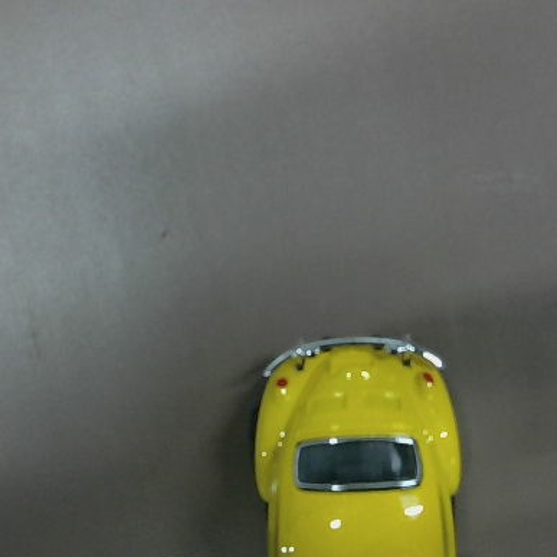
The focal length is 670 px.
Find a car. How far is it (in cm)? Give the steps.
Location: (357, 452)
Edge pixels: (269, 516), (454, 512)
Size in the image = sqrt((454 - 269)^2 + (516 - 512)^2) = 185 px
Real size ≈ 4.0 cm
Distance from the camera = focal length * real size / size in the image = 670 * 4.0 / 185 = 14.5 cm
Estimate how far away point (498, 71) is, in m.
0.157
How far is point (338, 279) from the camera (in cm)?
16.6
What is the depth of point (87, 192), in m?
0.166
